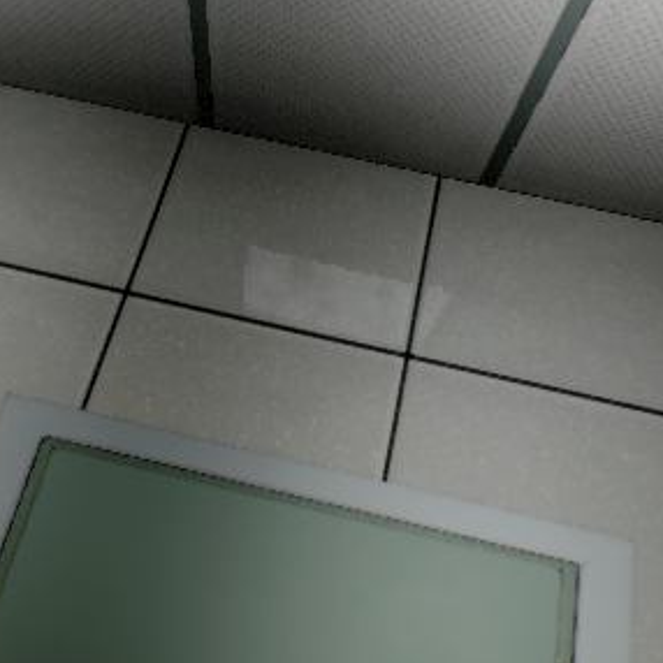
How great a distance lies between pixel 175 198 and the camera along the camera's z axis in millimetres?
2501

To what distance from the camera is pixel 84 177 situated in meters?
2.50

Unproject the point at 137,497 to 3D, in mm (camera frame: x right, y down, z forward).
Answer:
(-558, 471, 2088)

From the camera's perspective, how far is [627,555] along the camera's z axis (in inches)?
85.3

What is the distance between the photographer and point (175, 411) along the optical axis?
2.21 meters

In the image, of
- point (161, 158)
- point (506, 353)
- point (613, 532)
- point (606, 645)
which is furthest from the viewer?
point (161, 158)

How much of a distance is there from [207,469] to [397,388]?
632mm

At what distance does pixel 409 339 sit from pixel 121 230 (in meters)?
1.01

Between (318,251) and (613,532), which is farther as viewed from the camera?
(318,251)

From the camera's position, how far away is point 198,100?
2.49 m

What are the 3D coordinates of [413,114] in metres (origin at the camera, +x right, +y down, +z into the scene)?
(0.25, -0.69, 2.36)

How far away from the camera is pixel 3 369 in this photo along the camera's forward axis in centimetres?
220

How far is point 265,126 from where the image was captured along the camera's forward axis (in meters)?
2.54

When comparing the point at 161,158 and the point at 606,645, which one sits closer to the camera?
the point at 606,645

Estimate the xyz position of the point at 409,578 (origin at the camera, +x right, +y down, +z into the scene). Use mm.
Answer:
(207, 680, 2085)

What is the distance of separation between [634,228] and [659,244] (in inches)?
3.9

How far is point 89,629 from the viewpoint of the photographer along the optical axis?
1941 millimetres

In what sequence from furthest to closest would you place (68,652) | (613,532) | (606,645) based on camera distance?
(613,532) → (606,645) → (68,652)

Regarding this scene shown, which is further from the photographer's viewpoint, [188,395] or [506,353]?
[506,353]

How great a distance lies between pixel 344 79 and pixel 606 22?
743 millimetres

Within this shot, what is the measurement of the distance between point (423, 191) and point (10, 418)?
1.55 m

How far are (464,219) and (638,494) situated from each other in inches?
40.4

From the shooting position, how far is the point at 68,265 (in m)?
2.36
